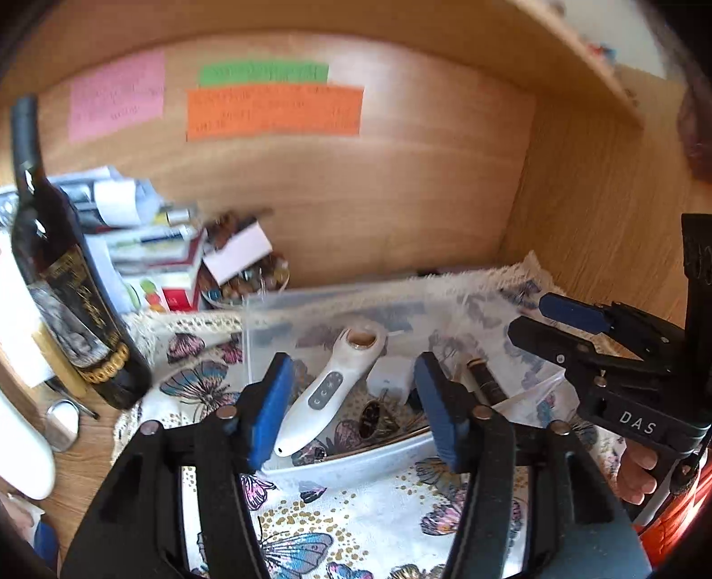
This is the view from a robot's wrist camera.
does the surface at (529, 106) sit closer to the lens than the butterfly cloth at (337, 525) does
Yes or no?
No
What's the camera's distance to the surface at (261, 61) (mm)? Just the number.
212
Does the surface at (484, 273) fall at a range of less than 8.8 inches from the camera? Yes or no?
No
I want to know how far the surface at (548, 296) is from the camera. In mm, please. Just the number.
170
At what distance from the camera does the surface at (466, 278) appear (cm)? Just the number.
40.1
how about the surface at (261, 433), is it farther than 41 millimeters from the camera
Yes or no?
Yes
